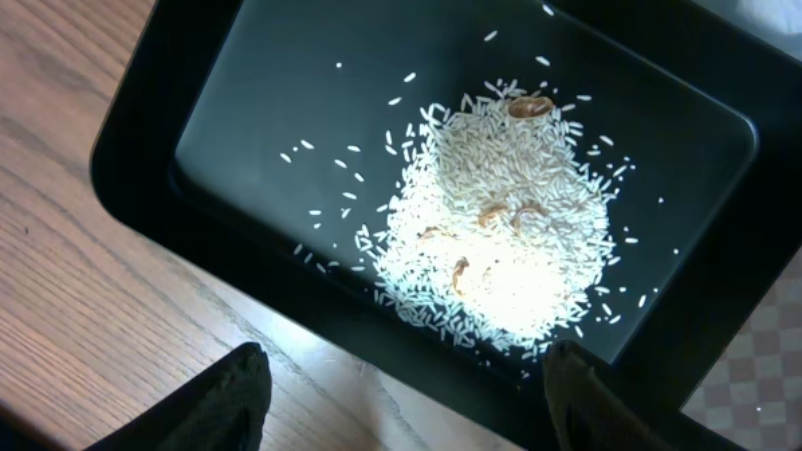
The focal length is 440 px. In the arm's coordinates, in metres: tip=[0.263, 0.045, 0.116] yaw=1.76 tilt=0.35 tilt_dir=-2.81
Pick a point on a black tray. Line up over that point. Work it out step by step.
Black tray: at (738, 215)
Where the gripper would land: (413, 250)
Offset right in the picture ≈ 0.149 m
Offset up in the picture ≈ 0.022 m
Picture right, in the arm's axes = (cos(yaw), sin(yaw)) = (cos(1.76), sin(1.76)) = (-0.188, 0.982)
Picture up, in the arm's axes = (-sin(yaw), cos(yaw)) = (-0.982, -0.188)
Move = offset right × picture right + offset up × picture up = 0.149 × (-0.188, 0.982) + 0.022 × (-0.982, -0.188) = (-0.050, 0.142) m
Target = tip + move = (0.263, 0.045) + (-0.050, 0.142) = (0.213, 0.187) m
Length of the move = √((-0.050)² + 0.142²) = 0.151 m
Lined up before the move (within 0.02 m)? 0.151 ≥ 0.02, so no
